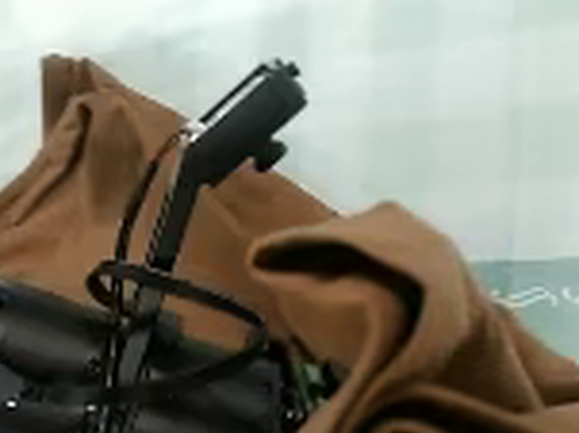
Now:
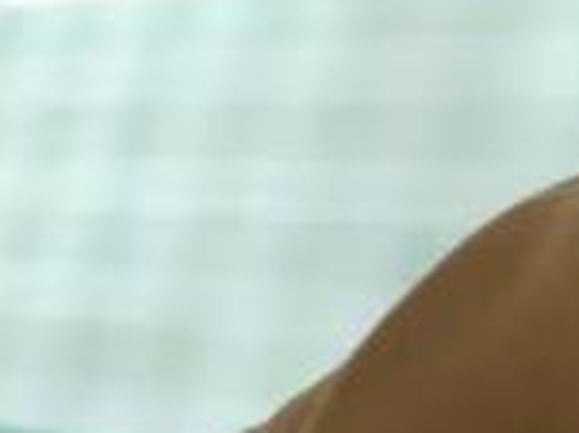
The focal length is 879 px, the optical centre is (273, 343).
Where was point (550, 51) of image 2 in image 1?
out of view
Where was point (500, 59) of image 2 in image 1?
out of view
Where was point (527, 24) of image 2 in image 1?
out of view
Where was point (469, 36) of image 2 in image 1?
out of view
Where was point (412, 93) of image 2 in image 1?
out of view
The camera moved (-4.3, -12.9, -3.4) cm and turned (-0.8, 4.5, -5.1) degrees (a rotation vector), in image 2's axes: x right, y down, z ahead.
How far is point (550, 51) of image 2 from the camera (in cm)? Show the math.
Same point in image 1: out of view, so can't triangulate
Depth ~ 51.2 cm
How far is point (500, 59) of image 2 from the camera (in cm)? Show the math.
Same point in image 1: out of view, so can't triangulate
Depth ~ 52.5 cm
